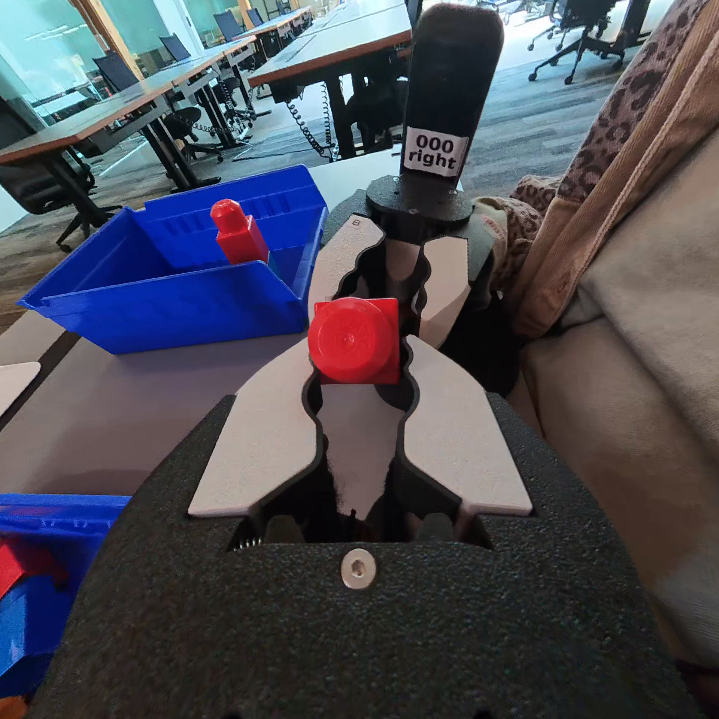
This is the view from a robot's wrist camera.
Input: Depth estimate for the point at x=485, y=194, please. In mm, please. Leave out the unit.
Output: 1762
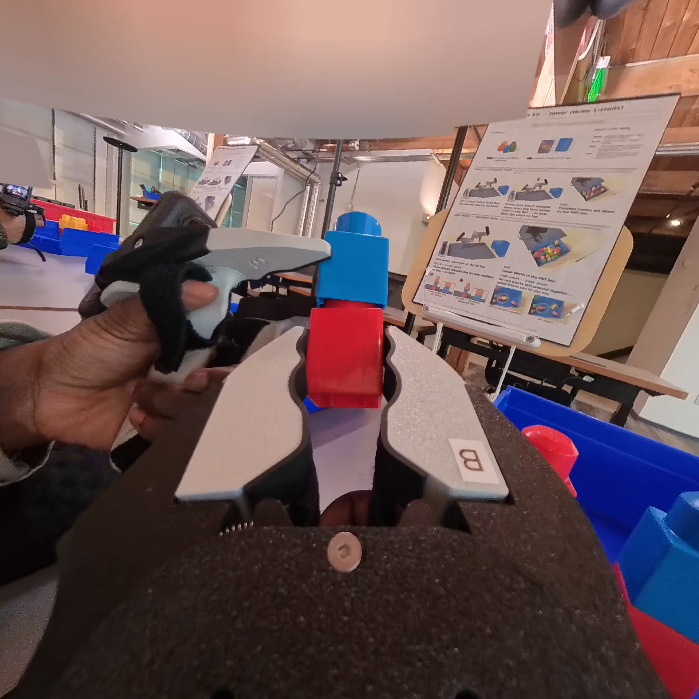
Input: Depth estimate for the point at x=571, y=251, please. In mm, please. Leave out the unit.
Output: 487
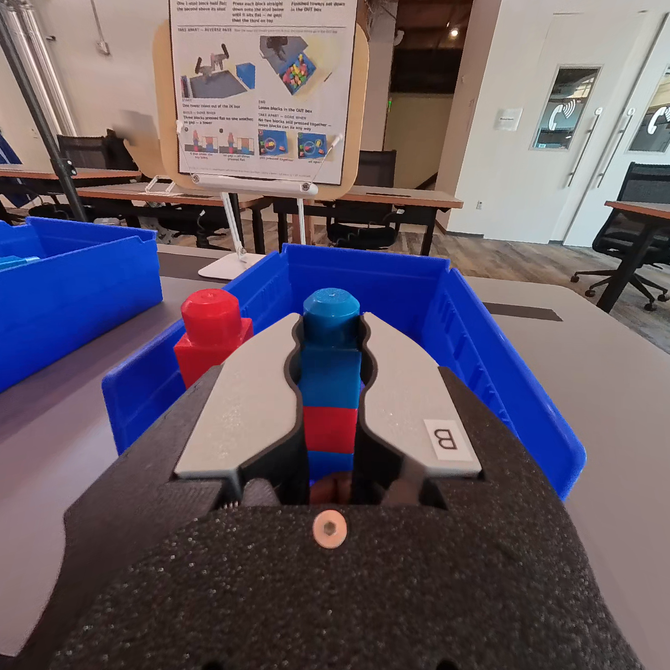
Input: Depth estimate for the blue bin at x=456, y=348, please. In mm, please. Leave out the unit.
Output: 254
